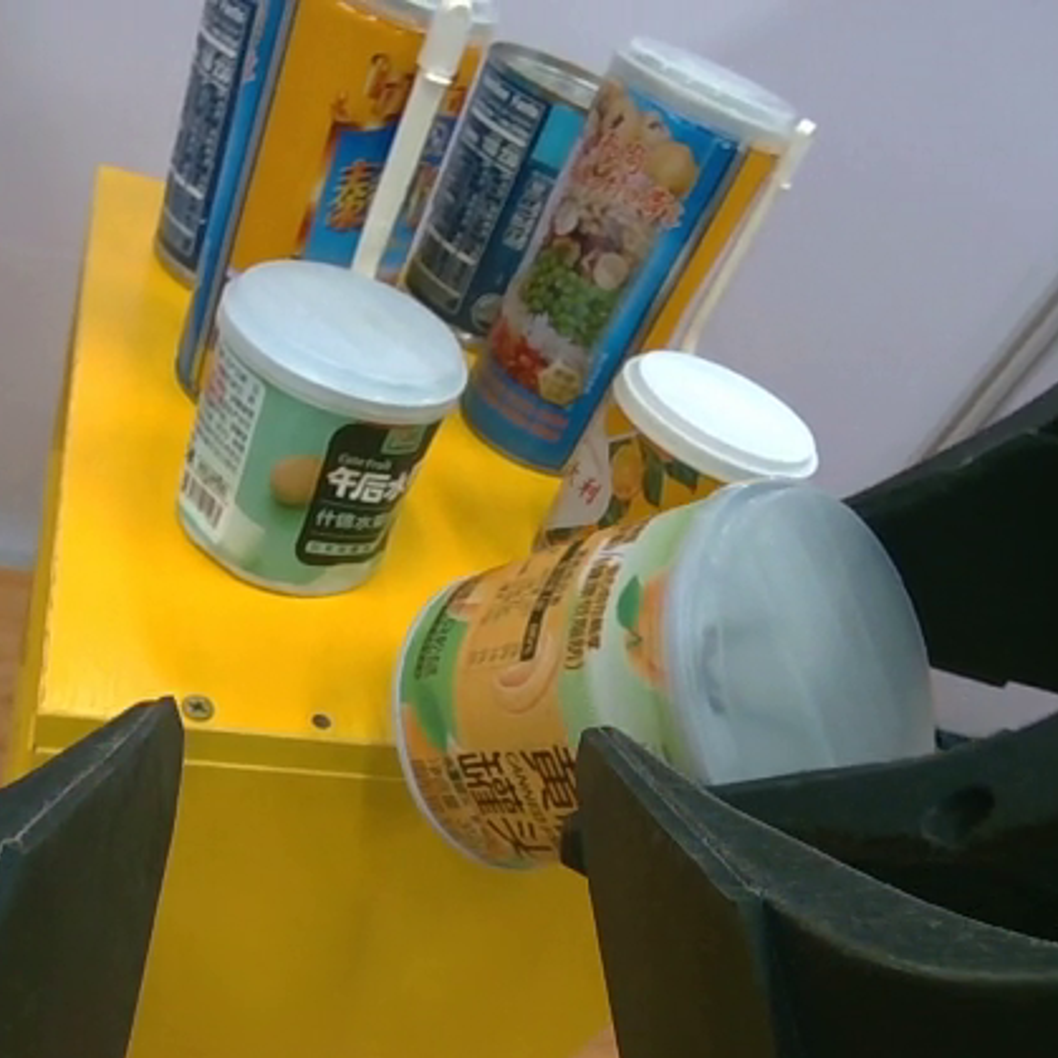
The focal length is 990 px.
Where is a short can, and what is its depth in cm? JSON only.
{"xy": [334, 380], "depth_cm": 23.8}
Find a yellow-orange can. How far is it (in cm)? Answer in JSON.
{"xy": [329, 99], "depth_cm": 26.9}
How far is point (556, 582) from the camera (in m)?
0.197
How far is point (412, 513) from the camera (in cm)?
33.4
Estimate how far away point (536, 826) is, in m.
0.196
